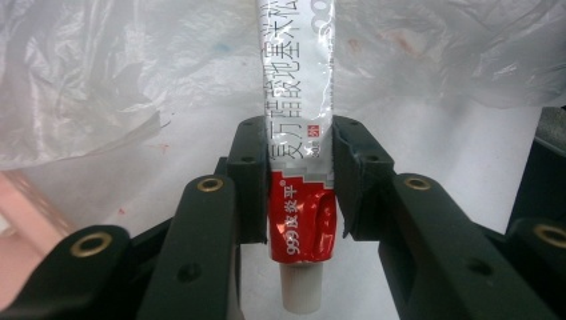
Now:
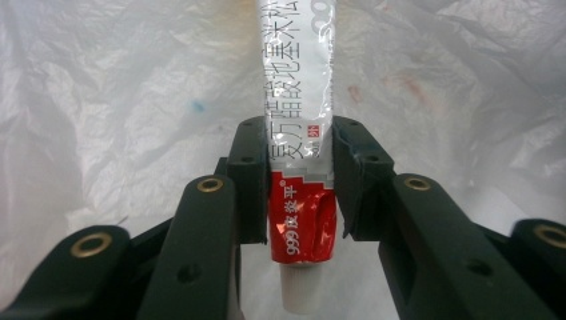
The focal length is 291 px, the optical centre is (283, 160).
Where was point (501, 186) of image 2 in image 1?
[466, 104]
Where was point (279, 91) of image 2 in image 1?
moved
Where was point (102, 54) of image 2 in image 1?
out of view
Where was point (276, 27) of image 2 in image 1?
moved
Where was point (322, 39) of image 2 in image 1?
moved
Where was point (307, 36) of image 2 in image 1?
moved
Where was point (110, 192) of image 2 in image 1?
[150, 95]
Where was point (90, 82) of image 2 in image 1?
[129, 16]
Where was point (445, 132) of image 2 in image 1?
[422, 66]
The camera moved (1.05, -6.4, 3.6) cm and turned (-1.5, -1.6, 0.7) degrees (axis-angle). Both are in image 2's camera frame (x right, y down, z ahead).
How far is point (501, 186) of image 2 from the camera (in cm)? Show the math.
In image 1: (466, 104)
Lens distortion: small
With the camera's turn undone = (466, 104) rotated by (1.5, 1.6, -0.7) degrees = (478, 93)
Parallax in y = 93 - 186 = -93 px
Pixels from centre = 93 - 160 = -67 px
Depth = (focal length · move down - pixels from centre · move ahead) / parallax = (291 · (-6.4) - (-67) · 3.6) / (-93) = (-1862.4 - (-241.2)) / (-93) = -1621.2 / (-93) = 17.4 cm
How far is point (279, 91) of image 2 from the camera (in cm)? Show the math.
In image 1: it moved, so can't triangulate
Depth ≈ 9.1 cm
